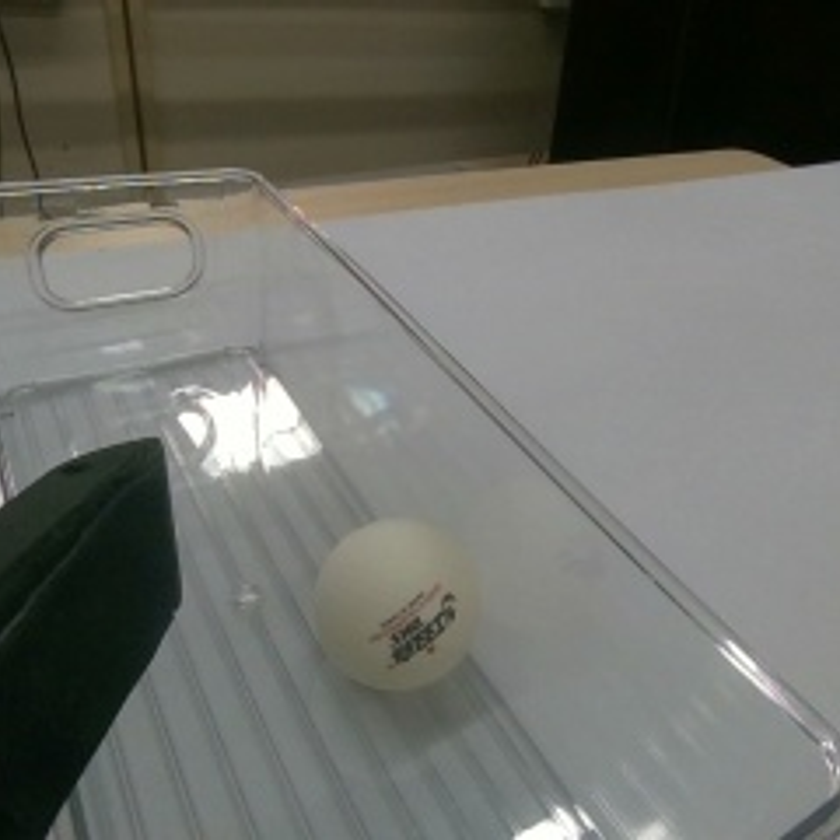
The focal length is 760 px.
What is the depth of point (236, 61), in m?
1.419
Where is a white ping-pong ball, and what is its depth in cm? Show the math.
Location: (400, 575)
Edge pixels: (397, 519), (397, 687)
Apparent size = 687 − 519 = 168 px
Real size ≈ 3.8 cm
Distance from the camera = focal length × real size / apparent size = 760 × 3.8 / 168 = 17.2 cm
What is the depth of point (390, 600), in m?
0.169
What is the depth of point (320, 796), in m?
0.172
